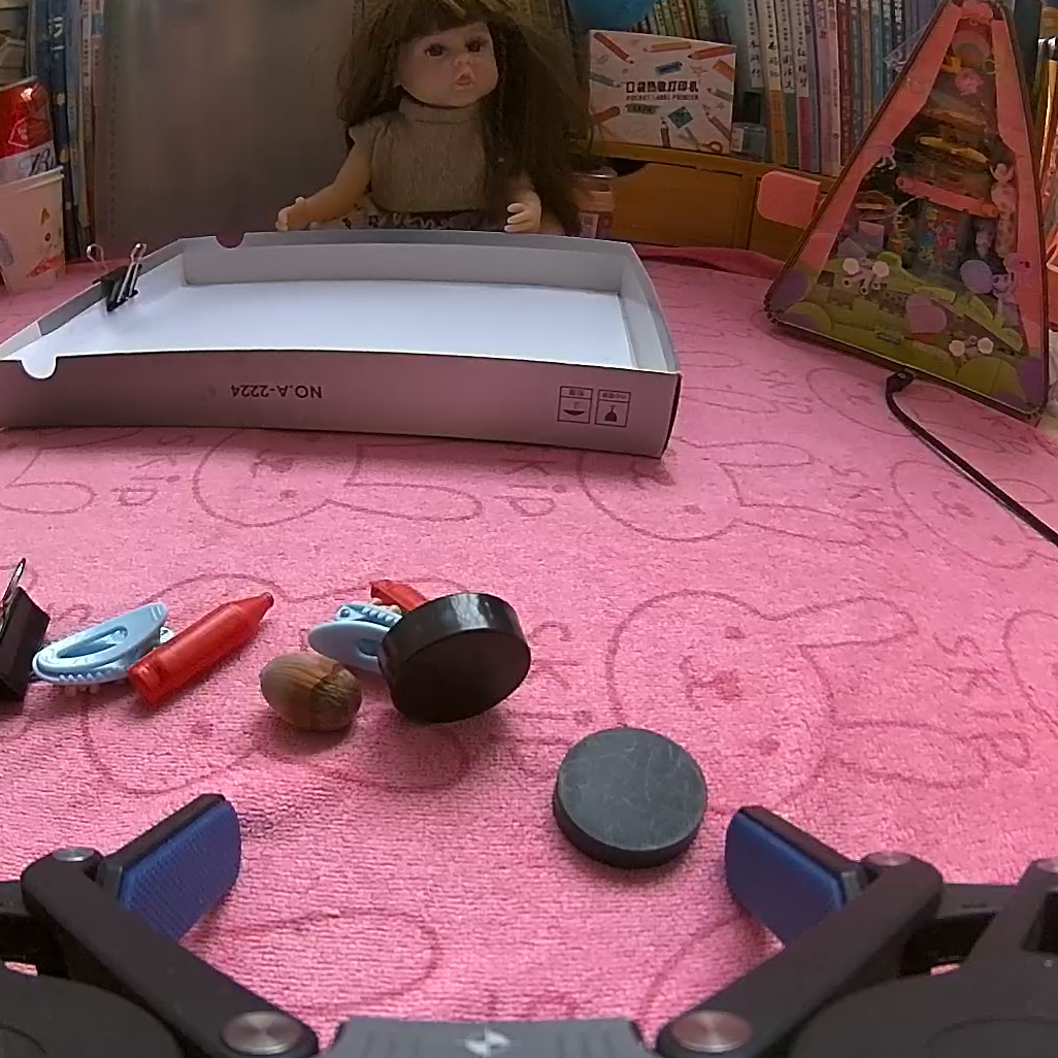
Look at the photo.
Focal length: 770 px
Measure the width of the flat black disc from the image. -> Looks like 1.3 in.
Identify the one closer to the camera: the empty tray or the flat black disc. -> That's the flat black disc.
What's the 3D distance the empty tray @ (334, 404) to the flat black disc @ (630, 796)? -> Approximately 7.7 in.
